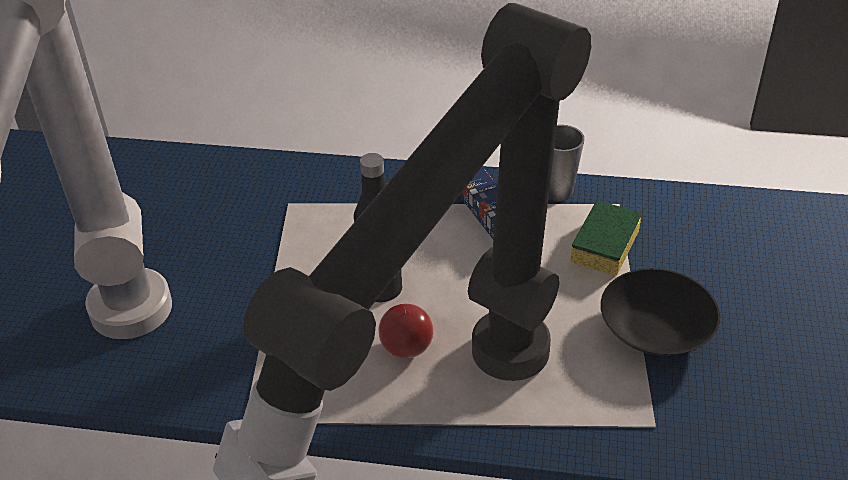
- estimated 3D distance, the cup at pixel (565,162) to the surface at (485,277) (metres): 0.35
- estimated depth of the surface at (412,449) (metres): 1.25
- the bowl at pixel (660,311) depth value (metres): 1.40
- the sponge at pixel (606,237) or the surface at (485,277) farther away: sponge at pixel (606,237)
